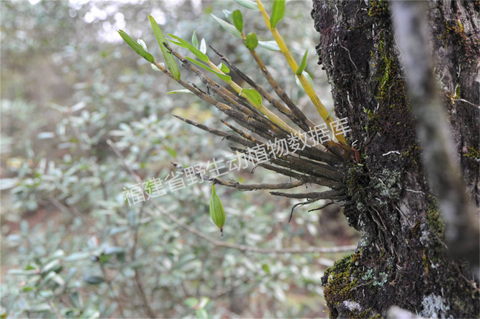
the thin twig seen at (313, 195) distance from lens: 0.29m.
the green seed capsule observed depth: 0.30m.
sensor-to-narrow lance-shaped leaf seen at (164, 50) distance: 0.28m.
